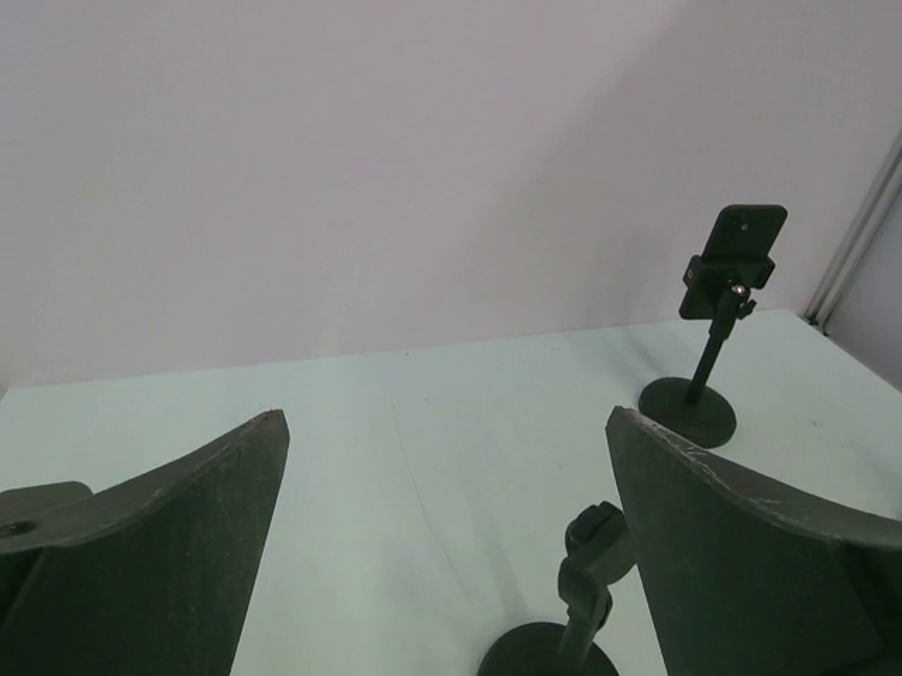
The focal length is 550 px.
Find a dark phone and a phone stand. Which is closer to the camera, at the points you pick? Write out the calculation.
Dark phone: pixel (747, 228), depth ≈ 55.6 cm
Phone stand: pixel (687, 407), depth ≈ 65.3 cm
Comparison: 55.6 < 65.3
Closer to the camera: dark phone
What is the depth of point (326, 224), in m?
0.61
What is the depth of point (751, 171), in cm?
72.0
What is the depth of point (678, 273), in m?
0.79
